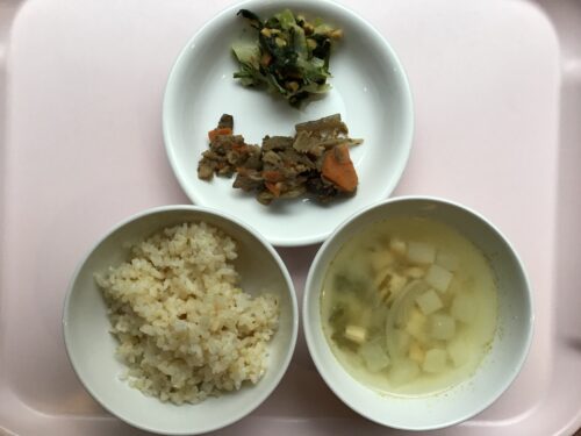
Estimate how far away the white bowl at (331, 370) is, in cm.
30.6
